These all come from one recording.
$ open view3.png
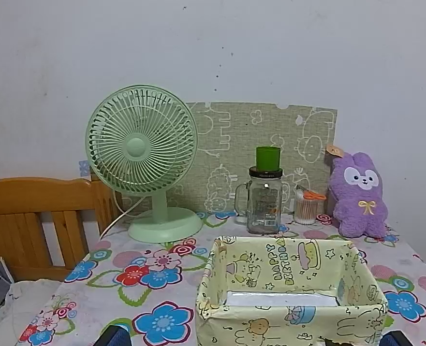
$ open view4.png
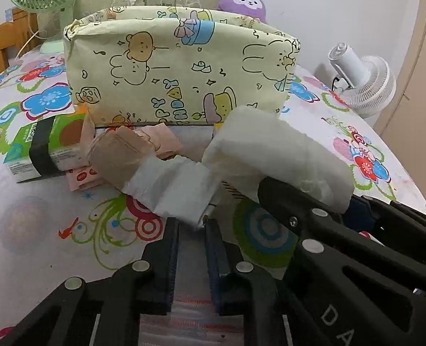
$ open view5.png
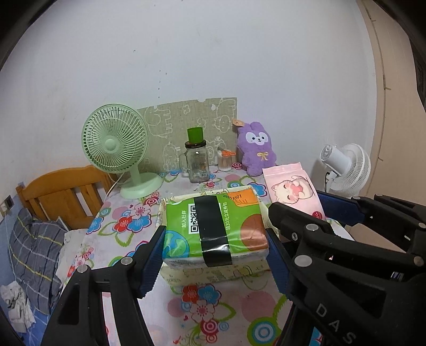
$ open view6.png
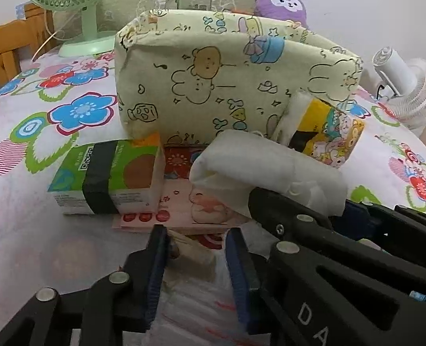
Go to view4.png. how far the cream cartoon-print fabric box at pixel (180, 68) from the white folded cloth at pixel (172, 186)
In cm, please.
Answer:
10 centimetres.
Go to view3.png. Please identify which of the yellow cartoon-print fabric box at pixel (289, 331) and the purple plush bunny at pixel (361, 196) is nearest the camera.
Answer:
The yellow cartoon-print fabric box.
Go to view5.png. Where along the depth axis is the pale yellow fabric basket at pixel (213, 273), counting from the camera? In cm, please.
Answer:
24 centimetres.
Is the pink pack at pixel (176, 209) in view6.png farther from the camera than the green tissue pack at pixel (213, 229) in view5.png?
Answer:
Yes.
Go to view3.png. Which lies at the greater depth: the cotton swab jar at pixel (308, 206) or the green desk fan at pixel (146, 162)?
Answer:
The cotton swab jar.
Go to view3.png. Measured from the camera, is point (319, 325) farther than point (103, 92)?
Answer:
No.
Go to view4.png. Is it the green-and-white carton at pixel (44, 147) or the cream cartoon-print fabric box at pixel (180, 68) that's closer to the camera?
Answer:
The green-and-white carton.
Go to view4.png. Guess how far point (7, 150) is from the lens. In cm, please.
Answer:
14 centimetres.
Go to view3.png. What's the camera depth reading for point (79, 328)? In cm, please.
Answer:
35 centimetres.
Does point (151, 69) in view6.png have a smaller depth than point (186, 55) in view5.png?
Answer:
Yes.
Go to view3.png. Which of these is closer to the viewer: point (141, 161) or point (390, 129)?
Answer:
Point (141, 161).
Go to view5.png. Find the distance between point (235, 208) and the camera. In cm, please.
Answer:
12 centimetres.
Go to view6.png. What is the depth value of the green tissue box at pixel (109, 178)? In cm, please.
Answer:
14 centimetres.
